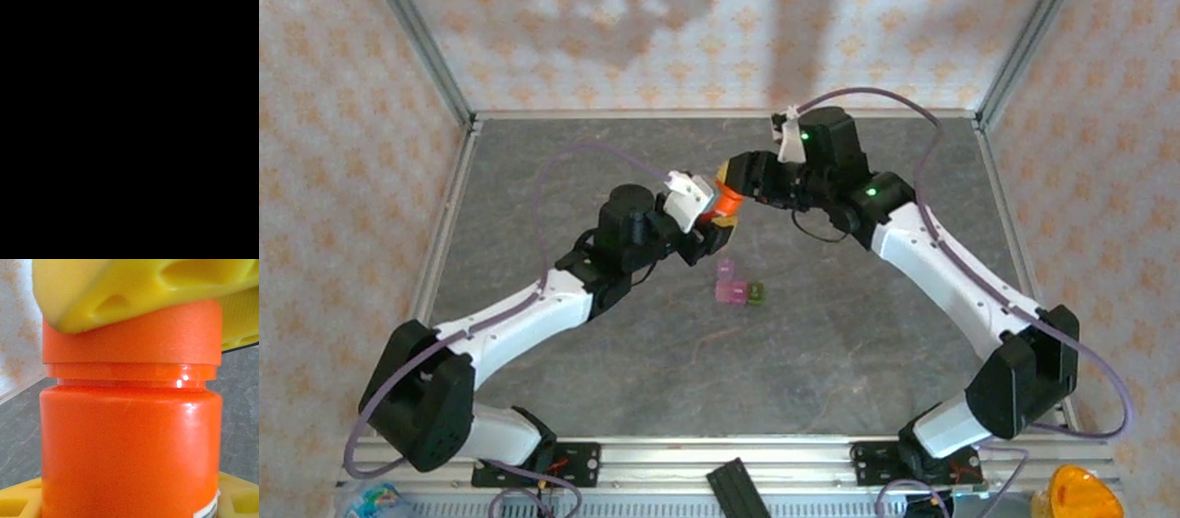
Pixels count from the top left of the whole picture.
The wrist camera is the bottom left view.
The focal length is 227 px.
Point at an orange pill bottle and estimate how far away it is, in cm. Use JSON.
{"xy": [129, 455], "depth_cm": 5.1}
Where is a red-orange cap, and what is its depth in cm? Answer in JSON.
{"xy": [132, 339], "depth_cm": 5.0}
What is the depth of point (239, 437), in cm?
37.3
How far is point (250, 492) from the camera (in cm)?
6.7
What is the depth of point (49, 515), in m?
0.061
